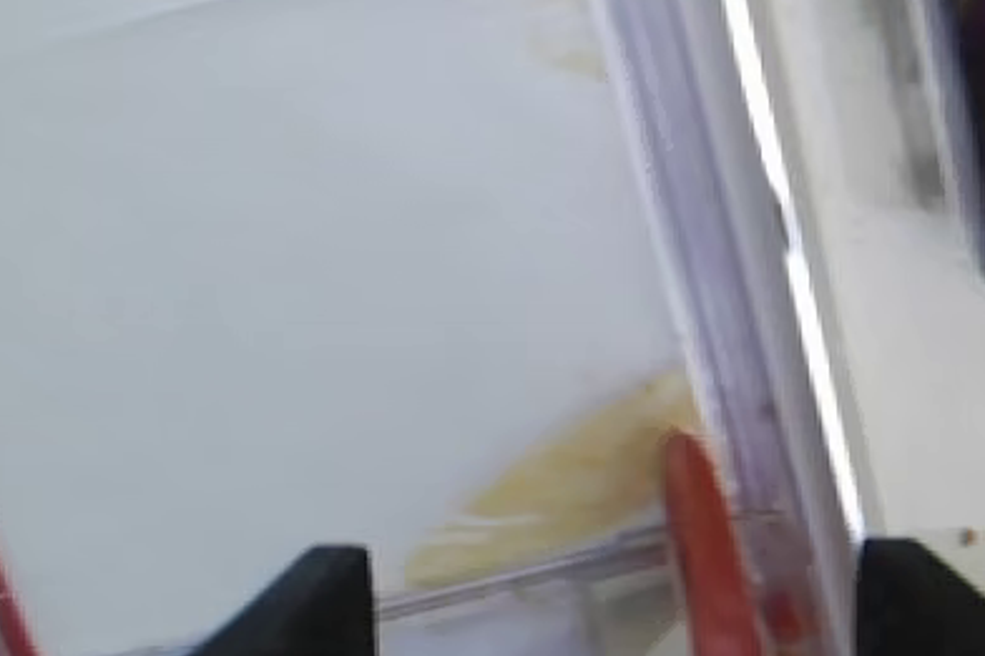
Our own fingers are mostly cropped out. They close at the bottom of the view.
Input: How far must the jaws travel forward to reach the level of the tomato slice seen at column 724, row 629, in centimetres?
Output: 8.5 cm
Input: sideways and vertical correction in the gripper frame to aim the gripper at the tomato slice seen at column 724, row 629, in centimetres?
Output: Right: 2.1 cm / down: 5.8 cm
